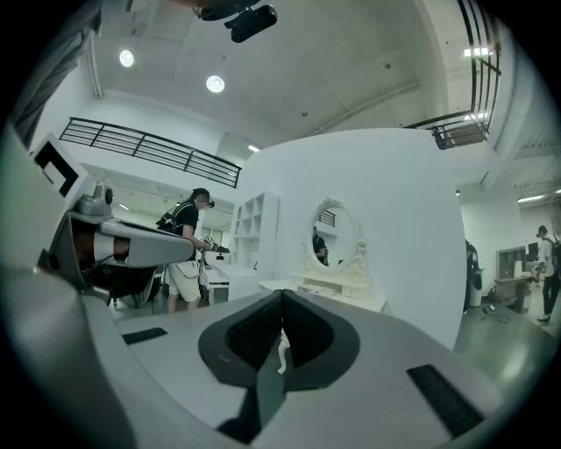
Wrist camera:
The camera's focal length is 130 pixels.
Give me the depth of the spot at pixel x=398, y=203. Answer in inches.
32.4 in.
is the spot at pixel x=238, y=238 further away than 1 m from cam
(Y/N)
Y.
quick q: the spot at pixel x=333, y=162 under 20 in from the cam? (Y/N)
N.
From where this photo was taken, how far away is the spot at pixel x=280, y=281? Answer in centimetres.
129.6 cm.
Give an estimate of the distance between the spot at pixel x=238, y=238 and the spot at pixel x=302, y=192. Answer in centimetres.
135.2 cm.
